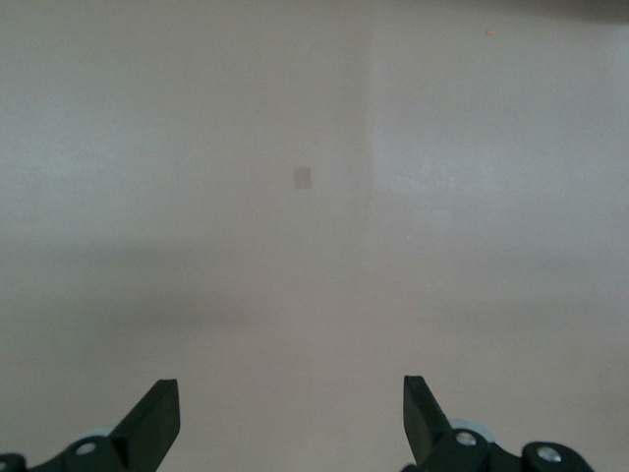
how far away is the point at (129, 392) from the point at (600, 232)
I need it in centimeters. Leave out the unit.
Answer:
75.4
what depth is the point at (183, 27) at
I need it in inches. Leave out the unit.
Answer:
20.2
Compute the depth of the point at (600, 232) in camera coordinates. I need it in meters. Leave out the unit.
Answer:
0.582
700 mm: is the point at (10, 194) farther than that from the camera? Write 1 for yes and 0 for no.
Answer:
0
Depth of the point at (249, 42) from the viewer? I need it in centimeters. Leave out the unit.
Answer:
52.1
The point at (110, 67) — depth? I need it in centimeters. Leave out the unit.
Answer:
51.2
